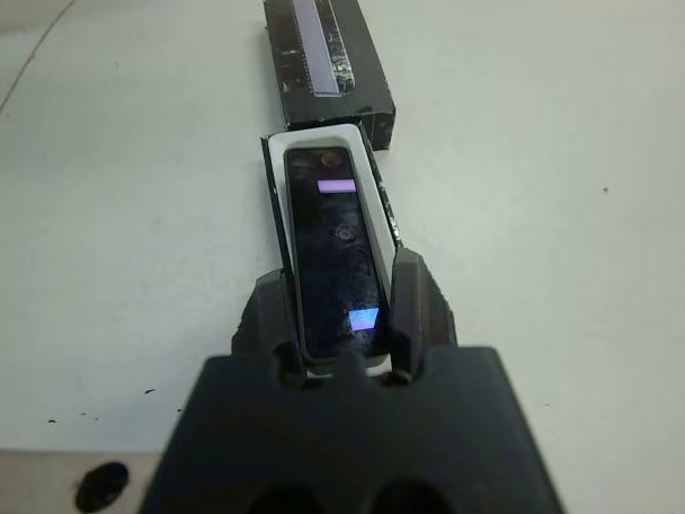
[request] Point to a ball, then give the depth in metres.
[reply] No ball in view, so I can't say.
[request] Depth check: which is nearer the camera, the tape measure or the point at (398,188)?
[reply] I can't tell, because I don't see any tape measure.
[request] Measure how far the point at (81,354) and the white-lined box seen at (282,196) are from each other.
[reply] Approximately 0.105 m
